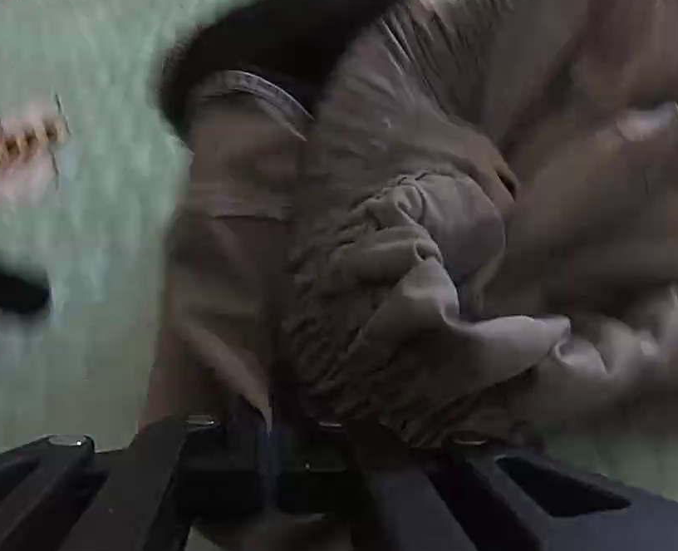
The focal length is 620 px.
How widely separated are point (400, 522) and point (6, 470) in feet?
0.174

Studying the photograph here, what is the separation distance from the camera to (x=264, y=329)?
12.8 centimetres

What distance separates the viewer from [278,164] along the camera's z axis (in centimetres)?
13.7

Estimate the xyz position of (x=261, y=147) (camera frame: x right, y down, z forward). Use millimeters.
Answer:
(-17, -29, 138)

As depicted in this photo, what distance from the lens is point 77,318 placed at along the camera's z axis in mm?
250

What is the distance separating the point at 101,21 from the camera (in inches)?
20.34

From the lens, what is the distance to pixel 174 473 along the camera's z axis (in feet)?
0.261

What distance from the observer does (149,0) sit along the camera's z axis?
0.534 metres

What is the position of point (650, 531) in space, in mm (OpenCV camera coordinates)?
(37, 30, 62)

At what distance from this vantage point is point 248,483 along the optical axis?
91 millimetres

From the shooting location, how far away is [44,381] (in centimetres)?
22.8

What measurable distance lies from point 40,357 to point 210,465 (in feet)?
0.596

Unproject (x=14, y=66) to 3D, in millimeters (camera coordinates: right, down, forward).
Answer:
(-285, -184, 474)

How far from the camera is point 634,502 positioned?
0.069m
